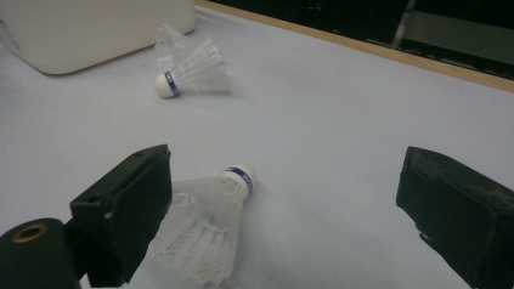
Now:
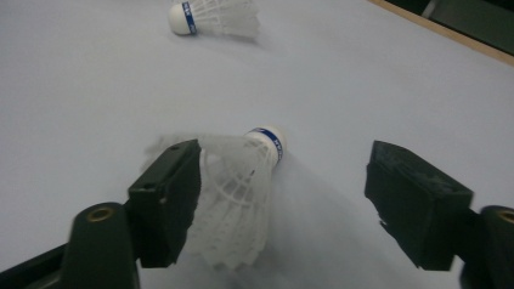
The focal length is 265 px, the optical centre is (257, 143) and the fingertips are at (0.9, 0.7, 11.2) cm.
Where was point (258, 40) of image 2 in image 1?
[231, 92]
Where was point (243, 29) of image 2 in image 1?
[217, 85]
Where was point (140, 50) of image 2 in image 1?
[133, 115]
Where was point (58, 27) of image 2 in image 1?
[67, 106]
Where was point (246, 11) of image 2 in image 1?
[217, 71]
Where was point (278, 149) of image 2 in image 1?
[247, 182]
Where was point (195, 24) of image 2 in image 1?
[177, 88]
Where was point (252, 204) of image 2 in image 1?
[222, 231]
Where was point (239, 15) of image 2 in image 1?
[212, 74]
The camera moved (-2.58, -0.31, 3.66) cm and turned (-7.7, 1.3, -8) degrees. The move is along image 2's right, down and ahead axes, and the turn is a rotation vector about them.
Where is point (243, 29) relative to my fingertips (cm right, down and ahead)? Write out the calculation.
Same point in image 1: (217, 85)
Lens distortion: small
Corrected for the turn = (217, 85) rotated by (7.7, -1.3, 8) degrees = (220, 40)
Shift in x = 220 - 243 = -23 px
Pixels from centre = 220 - 257 = -37 px
Depth = (focal length · move right - pixels from centre · move ahead) / shift = (265 · (-2.58) - (-37) · 3.66) / (-23) = (-683.7 - (-135.42)) / (-23) = -548.28 / (-23) = 23.8 cm
Right of the camera = (x - centre x) · depth / focal length = (243 - 257) · 23.8 / 265 = -1.3 cm
Down from the camera = (y - centre y) · depth / focal length = (29 - 143) · 23.8 / 265 = -10.2 cm
From the fingertips = (right, down, depth) - fingertips = (-1.3, -10.2, 23.8) - (0.9, 0.7, 11.2) = (-2.2, -10.9, 12.6) cm
Between the fingers? no
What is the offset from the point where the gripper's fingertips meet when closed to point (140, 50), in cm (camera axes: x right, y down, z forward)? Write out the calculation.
Same point in image 1: (133, 115)
Lens distortion: small
Corrected for the turn = (133, 115) rotated by (7.7, -1.3, 8) degrees = (130, 60)
Shift in x = 130 - 140 = -10 px
Pixels from centre = 130 - 257 = -127 px
Depth = (focal length · move right - pixels from centre · move ahead) / shift = (265 · (-2.58) - (-127) · 3.66) / (-10) = (-683.7 - (-464.82)) / (-10) = -218.88 / (-10) = 21.9 cm
Right of the camera = (x - centre x) · depth / focal length = (140 - 257) · 21.9 / 265 = -9.7 cm
Down from the camera = (y - centre y) · depth / focal length = (50 - 143) · 21.9 / 265 = -7.7 cm
From the fingertips = (right, down, depth) - fingertips = (-9.7, -7.7, 21.9) - (0.9, 0.7, 11.2) = (-10.6, -8.4, 10.7) cm
Between the fingers? no
